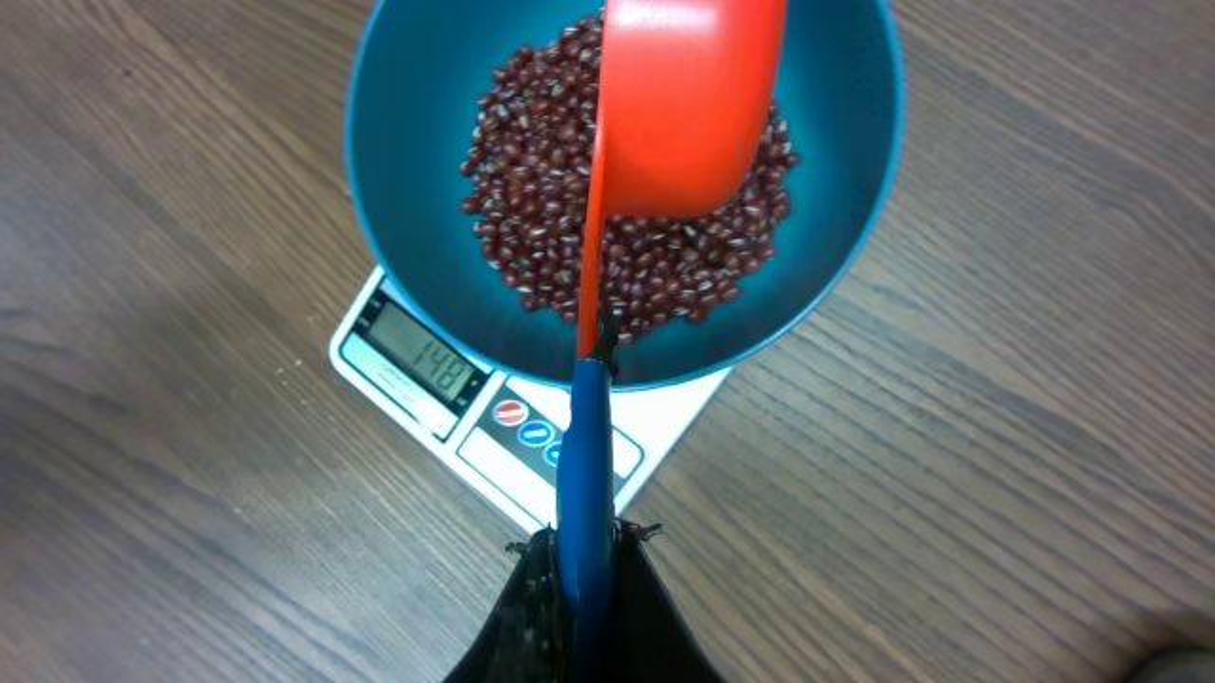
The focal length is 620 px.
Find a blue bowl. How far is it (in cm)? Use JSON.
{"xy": [437, 44], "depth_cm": 21.7}
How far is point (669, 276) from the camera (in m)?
0.225
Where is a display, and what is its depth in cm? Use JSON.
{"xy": [420, 351], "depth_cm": 27.5}
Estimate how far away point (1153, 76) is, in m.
0.251
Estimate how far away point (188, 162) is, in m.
0.317
